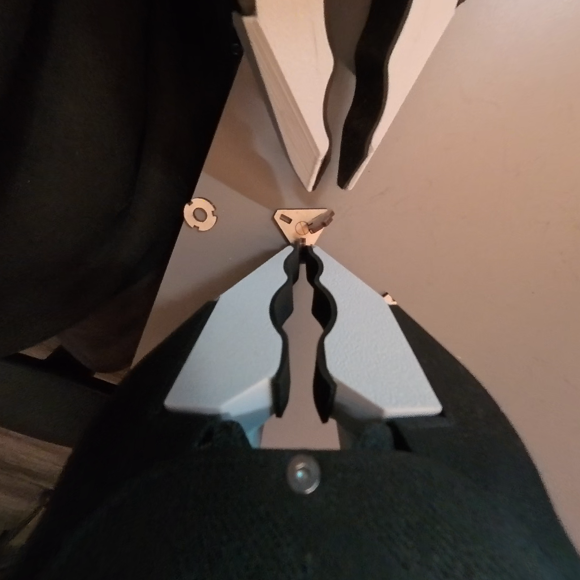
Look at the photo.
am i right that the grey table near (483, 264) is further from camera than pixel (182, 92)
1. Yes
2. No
1

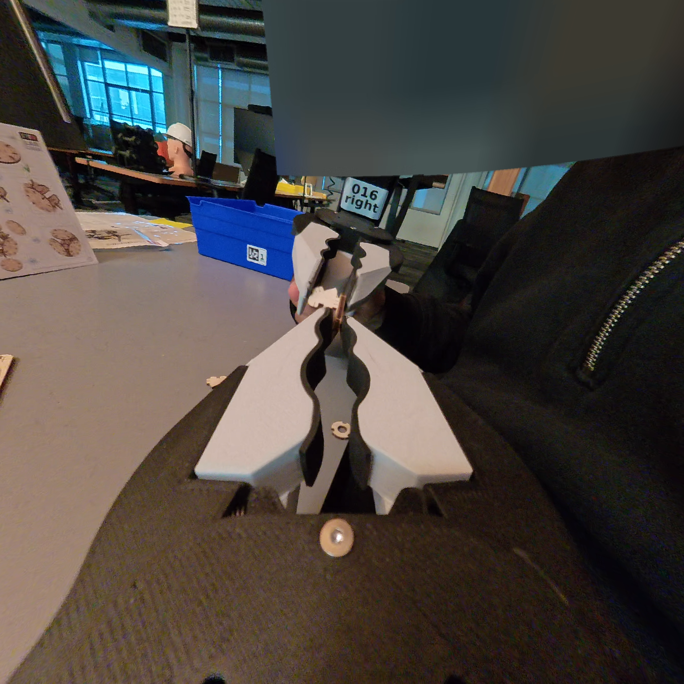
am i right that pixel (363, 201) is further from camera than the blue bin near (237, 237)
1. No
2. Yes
1

